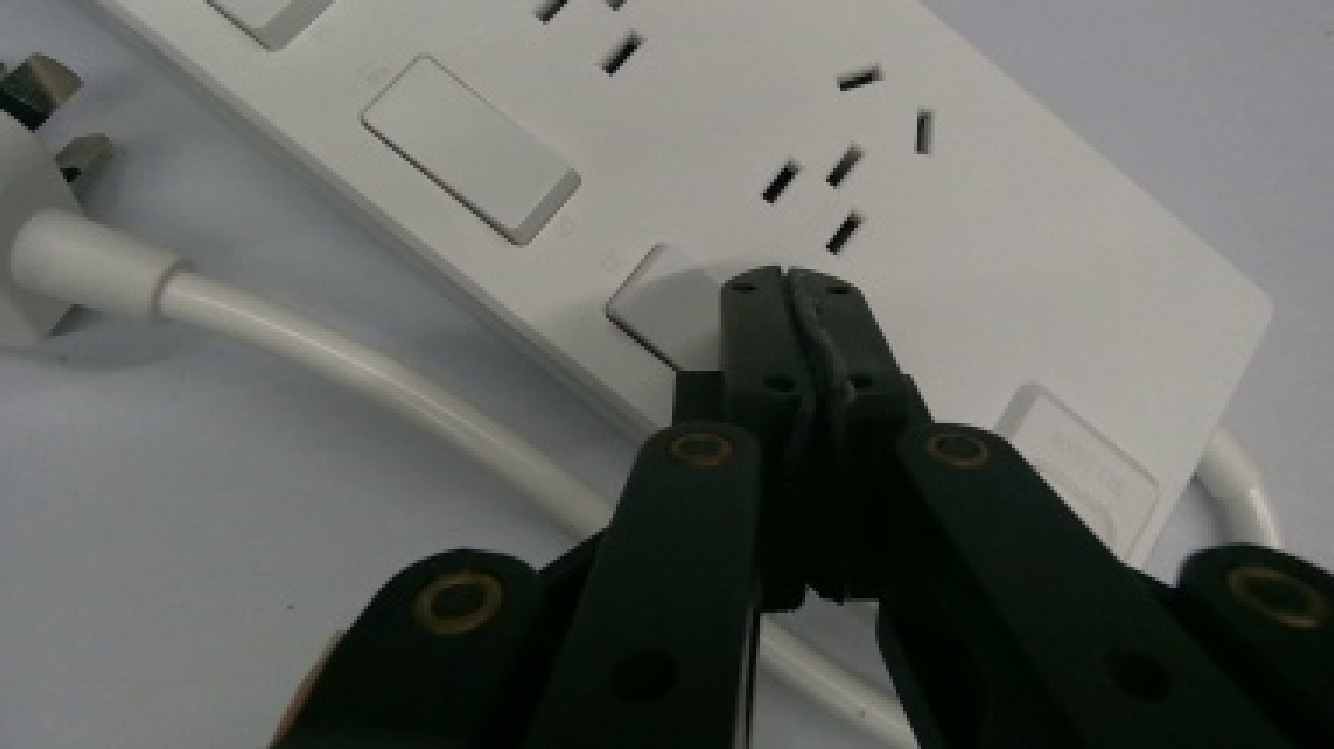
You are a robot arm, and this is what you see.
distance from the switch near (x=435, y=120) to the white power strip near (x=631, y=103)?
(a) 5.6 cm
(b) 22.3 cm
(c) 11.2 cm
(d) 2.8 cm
(d) 2.8 cm
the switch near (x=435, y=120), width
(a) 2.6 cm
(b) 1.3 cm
(b) 1.3 cm
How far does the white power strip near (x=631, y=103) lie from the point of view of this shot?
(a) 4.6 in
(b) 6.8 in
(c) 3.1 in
(a) 4.6 in
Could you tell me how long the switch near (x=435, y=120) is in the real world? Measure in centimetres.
2.9 cm
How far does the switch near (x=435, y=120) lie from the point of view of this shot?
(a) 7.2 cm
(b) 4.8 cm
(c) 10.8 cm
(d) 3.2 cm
(c) 10.8 cm
